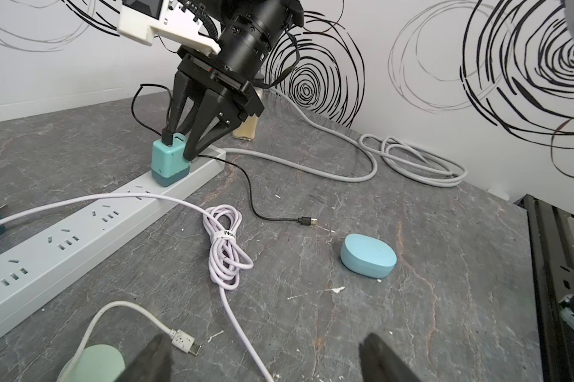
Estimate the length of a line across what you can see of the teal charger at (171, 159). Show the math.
Physical span ≈ 3.5 cm
Endpoints: (151, 163), (184, 157)
Span in the image = √((184 - 151)² + (163 - 157)²) = 34 px
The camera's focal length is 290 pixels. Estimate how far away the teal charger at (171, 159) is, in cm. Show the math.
Depth = focal length × physical span / span in the image = 290 × 3.5 / 34 = 29.9 cm
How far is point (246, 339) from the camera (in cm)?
23.6
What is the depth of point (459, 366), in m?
0.262
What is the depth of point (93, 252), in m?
0.264
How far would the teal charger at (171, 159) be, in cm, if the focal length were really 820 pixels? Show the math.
Depth = focal length × physical span / span in the image = 820 × 3.5 / 34 = 84.4 cm
